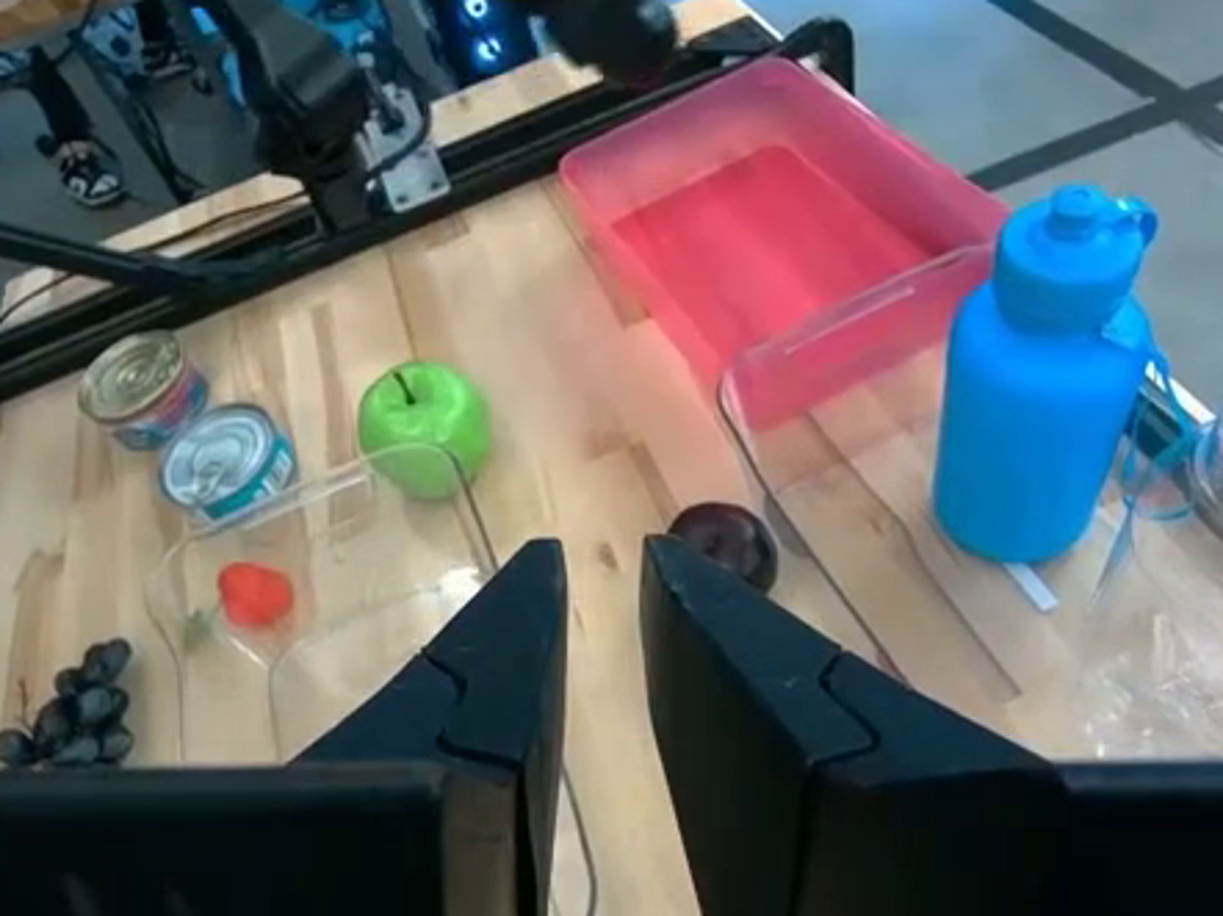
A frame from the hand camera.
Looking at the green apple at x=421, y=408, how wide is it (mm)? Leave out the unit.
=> 81
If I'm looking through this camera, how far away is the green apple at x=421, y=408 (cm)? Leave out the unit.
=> 52.9
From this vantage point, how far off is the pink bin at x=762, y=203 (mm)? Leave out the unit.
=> 659
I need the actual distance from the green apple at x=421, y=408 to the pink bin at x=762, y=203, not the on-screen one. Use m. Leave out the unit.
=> 0.307
